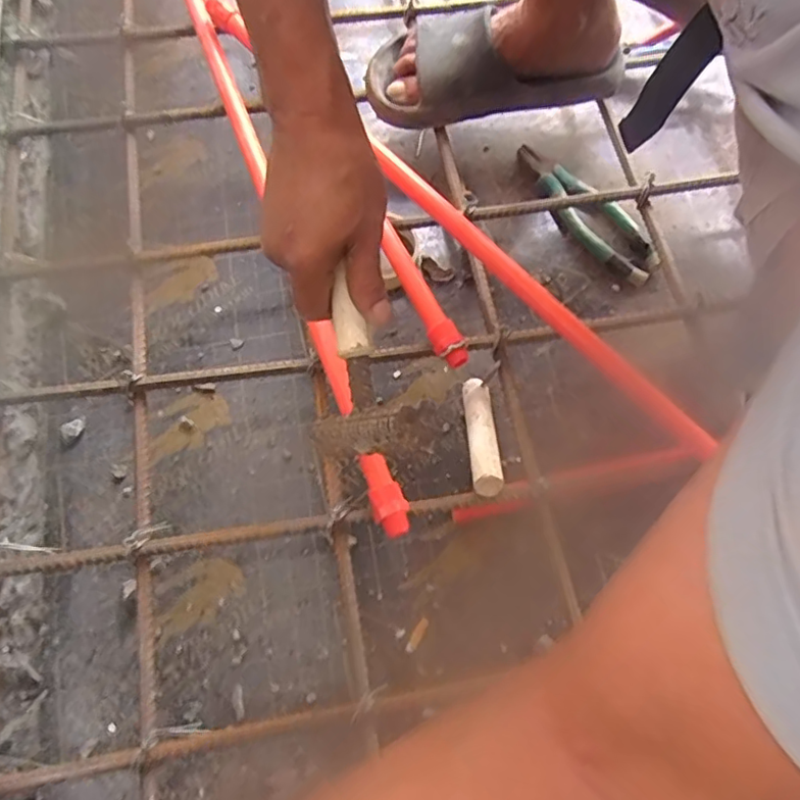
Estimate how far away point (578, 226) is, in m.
0.660
